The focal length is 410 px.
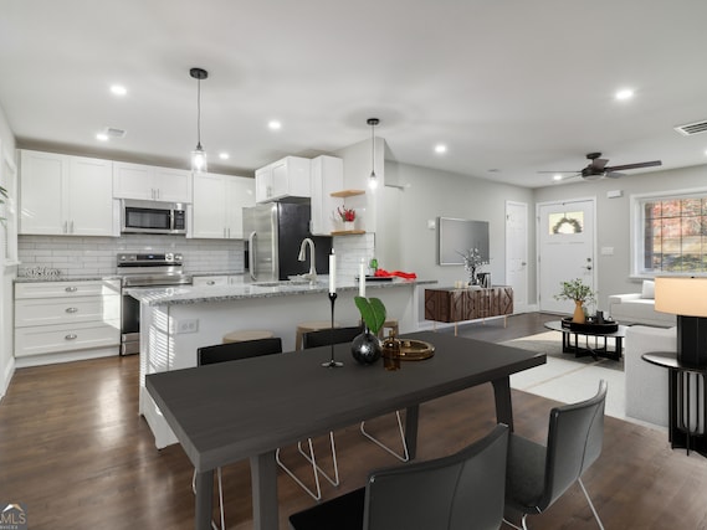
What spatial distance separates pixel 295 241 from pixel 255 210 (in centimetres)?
77

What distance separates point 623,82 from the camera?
3.29 metres

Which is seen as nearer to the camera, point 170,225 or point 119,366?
point 119,366

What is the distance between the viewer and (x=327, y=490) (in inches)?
79.8

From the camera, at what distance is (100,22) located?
2.37m

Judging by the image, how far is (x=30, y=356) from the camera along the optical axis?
4264mm

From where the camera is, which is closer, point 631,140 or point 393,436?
point 393,436

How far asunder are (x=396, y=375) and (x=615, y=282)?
7034 mm

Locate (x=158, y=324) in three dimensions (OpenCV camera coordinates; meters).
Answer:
(-1.29, 0.40, 2.67)

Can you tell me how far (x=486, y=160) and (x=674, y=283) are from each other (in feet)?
12.8

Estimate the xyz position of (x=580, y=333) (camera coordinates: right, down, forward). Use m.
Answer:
(2.40, 0.72, 4.34)

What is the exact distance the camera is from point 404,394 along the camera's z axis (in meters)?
1.29

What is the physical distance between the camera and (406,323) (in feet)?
13.4

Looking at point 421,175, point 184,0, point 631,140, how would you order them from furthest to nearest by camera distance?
1. point 421,175
2. point 631,140
3. point 184,0

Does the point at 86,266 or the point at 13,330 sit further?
the point at 86,266

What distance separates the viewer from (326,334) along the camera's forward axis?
223cm

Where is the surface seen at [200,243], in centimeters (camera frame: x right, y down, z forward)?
(-224, -31, 593)

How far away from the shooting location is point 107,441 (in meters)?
2.54

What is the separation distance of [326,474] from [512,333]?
4.57 metres

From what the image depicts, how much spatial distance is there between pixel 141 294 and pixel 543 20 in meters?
3.11

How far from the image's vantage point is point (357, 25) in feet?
8.03

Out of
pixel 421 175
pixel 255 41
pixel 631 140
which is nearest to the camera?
pixel 255 41

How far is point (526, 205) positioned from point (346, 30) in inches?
262
